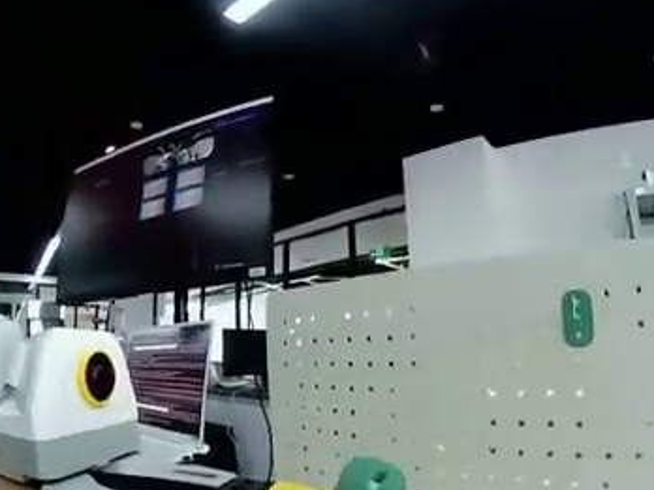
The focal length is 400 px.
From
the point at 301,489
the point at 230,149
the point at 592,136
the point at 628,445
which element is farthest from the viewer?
the point at 592,136

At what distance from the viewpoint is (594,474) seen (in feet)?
0.714

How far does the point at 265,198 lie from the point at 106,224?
0.410 metres

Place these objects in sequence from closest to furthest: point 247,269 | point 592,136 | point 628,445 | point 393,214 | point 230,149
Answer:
point 628,445 < point 247,269 < point 230,149 < point 592,136 < point 393,214

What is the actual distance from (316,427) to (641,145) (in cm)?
289.6

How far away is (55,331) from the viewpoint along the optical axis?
0.462 ft

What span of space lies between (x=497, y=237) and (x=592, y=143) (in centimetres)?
104.4

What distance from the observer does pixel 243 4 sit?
1.577m

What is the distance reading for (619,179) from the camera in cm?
217.2

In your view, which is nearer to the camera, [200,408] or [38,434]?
[38,434]

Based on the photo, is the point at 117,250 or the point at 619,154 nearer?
the point at 117,250

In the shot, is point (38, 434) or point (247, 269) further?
point (247, 269)

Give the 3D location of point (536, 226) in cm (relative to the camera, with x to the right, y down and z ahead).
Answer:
(146.7, -18.3, 255.3)

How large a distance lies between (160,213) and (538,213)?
2.578 meters

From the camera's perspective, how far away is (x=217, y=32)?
7.001 feet

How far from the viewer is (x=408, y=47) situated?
2.317 meters

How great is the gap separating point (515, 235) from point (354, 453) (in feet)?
8.690

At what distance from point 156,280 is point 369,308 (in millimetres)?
493

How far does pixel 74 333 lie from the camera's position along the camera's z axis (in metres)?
0.148

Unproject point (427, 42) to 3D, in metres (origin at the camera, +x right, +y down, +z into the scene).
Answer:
(0.591, -1.315, 2.241)

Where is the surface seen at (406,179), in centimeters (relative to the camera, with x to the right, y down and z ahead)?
(64.8, -55.7, 323.5)

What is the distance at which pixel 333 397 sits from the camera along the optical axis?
0.409 m

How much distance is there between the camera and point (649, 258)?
0.745ft
